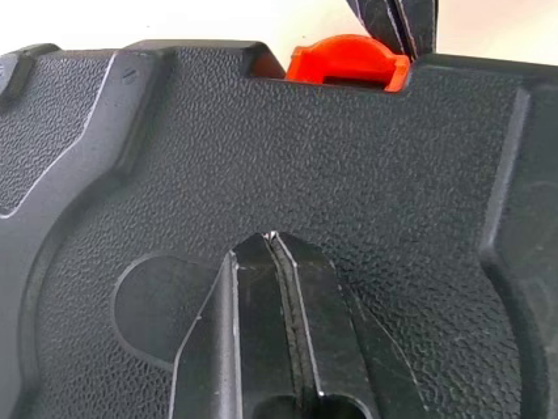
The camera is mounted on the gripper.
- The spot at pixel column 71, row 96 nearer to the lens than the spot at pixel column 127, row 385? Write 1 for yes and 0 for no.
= 0
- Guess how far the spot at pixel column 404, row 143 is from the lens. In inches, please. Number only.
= 4.2
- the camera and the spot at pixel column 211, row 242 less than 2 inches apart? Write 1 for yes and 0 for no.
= 0
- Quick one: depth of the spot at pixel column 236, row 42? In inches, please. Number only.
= 5.3
